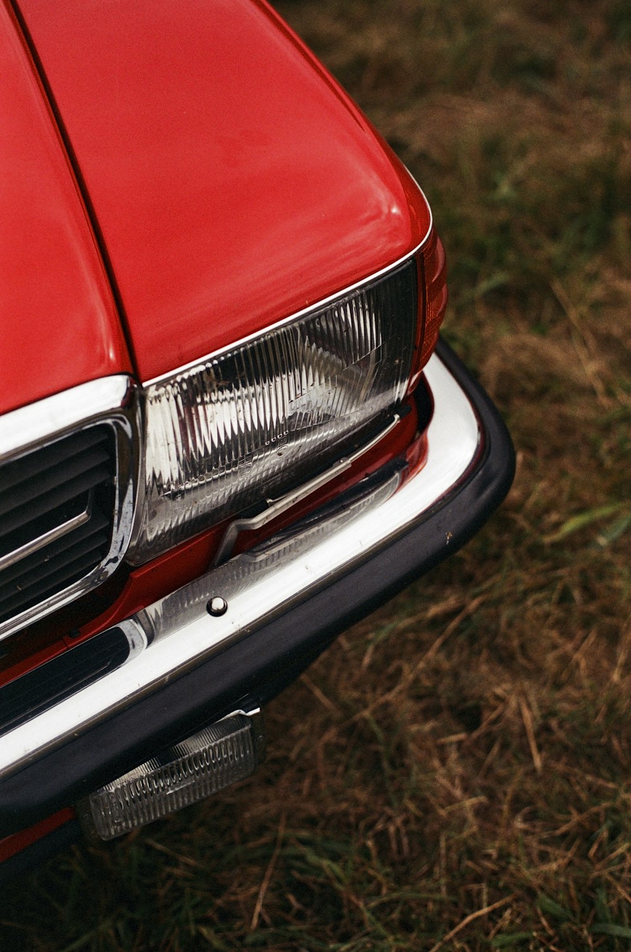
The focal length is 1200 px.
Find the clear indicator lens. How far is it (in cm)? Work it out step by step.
Pixel: (176, 776)
Edge pixels: (87, 826), (260, 732)
Size in the image = √((260 − 87)² + (826 − 732)²) = 197 px
Real size ≈ 17.5 cm
Depth = focal length × real size ÷ size in the image = 1200 × 17.5 ÷ 197 = 106.6 cm
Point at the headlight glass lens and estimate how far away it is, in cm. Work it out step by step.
Pixel: (272, 408)
Edge pixels: (129, 553), (415, 299)
Size in the image = √((415 − 129)² + (553 − 299)²) = 383 px
Real size ≈ 31.2 cm
Depth = focal length × real size ÷ size in the image = 1200 × 31.2 ÷ 383 = 97.8 cm
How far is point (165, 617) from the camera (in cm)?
99.8
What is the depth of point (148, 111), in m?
0.98
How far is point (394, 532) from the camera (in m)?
1.07
